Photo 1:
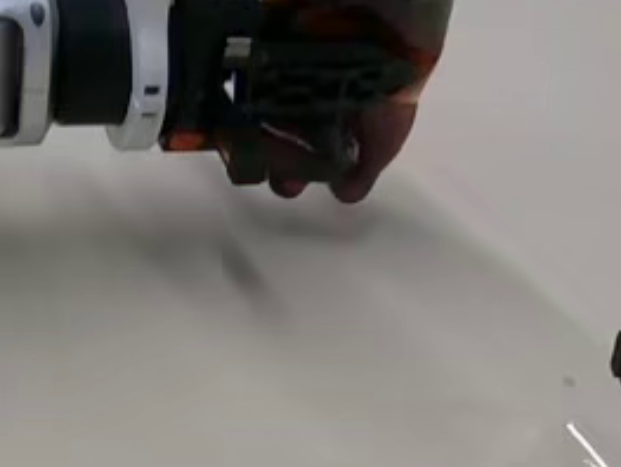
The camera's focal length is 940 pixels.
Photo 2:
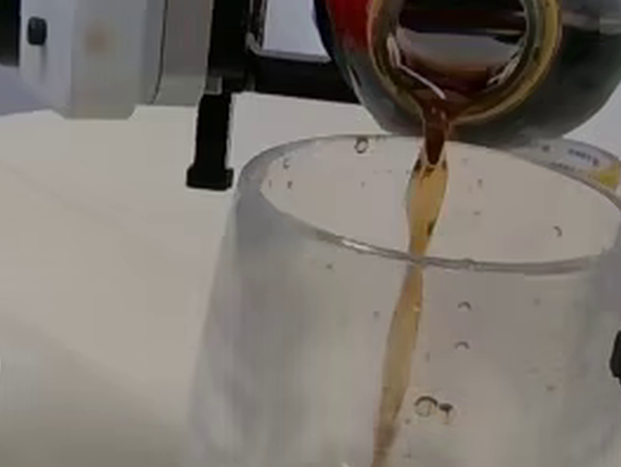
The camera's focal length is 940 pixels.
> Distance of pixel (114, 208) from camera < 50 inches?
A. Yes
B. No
A
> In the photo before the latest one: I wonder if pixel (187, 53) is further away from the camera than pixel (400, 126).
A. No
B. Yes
A
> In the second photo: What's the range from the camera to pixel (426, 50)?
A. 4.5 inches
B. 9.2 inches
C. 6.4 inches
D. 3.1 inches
C
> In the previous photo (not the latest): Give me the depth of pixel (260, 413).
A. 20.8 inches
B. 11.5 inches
B
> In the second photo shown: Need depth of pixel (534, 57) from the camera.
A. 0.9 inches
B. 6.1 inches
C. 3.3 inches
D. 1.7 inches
B
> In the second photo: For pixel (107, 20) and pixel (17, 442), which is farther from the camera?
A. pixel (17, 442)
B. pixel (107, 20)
A
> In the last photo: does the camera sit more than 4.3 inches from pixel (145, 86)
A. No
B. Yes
B
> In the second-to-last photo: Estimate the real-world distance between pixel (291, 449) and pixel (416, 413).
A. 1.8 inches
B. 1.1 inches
A
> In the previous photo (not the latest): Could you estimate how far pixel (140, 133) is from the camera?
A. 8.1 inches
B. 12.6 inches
B
